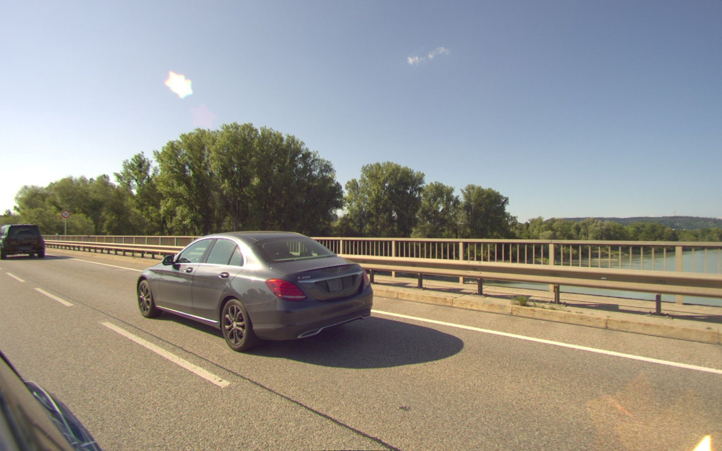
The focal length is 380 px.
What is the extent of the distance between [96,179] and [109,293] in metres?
86.1

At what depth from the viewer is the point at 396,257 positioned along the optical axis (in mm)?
7833

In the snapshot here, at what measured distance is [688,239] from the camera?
5964 mm

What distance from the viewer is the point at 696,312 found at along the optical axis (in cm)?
547

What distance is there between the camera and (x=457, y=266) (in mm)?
7099

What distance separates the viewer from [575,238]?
23.0ft

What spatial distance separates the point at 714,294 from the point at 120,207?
9273cm

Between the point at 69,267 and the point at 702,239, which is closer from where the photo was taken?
the point at 702,239

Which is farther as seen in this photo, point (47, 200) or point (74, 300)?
point (47, 200)

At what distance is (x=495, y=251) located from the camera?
800 centimetres

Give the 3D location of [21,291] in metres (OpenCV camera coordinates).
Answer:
(-8.41, 1.65, 9.47)

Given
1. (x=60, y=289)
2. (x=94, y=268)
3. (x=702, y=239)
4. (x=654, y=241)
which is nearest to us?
(x=702, y=239)

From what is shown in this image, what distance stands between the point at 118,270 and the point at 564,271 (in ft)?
48.6

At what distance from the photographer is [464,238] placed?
27.8ft

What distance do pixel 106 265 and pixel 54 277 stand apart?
4314 millimetres

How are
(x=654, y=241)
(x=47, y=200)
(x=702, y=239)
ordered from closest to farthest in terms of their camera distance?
(x=702, y=239) → (x=654, y=241) → (x=47, y=200)

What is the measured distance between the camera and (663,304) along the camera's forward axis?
17.5 feet

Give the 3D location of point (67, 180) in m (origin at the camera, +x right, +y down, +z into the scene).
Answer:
(-57.63, -8.54, 75.03)

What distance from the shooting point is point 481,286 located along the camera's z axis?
26.1 feet

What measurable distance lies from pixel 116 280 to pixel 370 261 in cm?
963

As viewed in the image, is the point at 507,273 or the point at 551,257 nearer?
the point at 507,273

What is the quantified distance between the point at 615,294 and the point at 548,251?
1.29 meters

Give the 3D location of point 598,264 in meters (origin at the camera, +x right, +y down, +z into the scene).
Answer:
(4.39, 0.71, 6.77)
